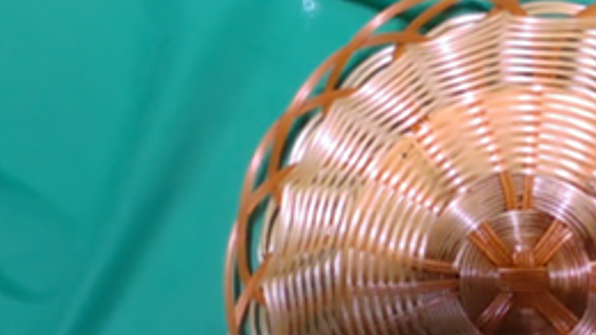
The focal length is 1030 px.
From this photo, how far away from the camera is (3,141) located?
0.379 meters

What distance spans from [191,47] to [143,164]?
0.151 ft

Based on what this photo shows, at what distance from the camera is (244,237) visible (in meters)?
0.348

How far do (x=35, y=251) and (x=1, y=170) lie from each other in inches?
1.24

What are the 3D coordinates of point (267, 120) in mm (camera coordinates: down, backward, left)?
(-17, -380, 11)

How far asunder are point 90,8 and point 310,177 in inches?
3.92

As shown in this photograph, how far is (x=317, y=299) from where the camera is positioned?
0.369 metres

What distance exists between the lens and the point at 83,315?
15.06 inches

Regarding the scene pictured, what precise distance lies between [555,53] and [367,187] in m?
0.082

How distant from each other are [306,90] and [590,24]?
4.01 inches

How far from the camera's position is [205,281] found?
383 millimetres

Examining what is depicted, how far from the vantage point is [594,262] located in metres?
0.380

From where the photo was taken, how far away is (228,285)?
0.356 m

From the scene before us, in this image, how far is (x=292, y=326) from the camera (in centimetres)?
36.4

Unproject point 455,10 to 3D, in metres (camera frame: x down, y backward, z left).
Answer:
(-0.055, -0.366, -0.055)

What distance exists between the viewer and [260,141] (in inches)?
15.00

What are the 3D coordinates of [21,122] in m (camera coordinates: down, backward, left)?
(-0.016, -0.379, 0.099)

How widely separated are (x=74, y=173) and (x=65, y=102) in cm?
2.6
